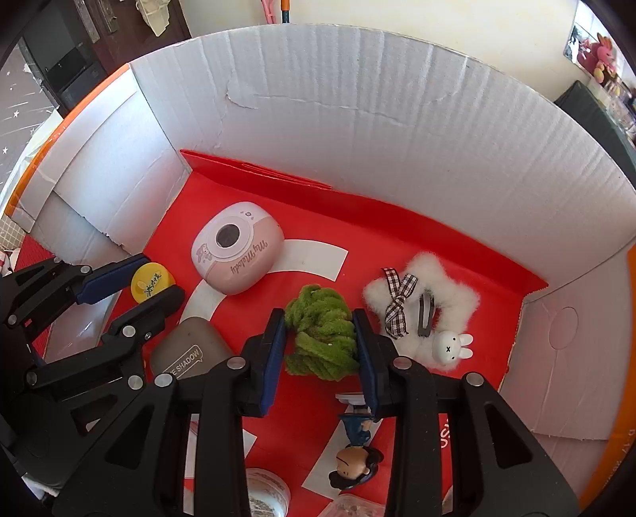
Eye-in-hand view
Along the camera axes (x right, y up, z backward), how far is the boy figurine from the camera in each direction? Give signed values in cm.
(1.8, -8.9, -8.4)
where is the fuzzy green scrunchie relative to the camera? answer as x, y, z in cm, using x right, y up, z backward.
(0.3, -3.3, -10.0)
